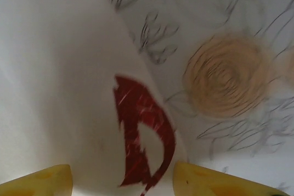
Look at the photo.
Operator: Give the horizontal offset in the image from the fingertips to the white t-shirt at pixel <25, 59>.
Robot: From here, 4.2cm left.
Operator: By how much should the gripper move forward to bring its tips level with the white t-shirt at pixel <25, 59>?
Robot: Roughly 2.2cm ahead of the tips.
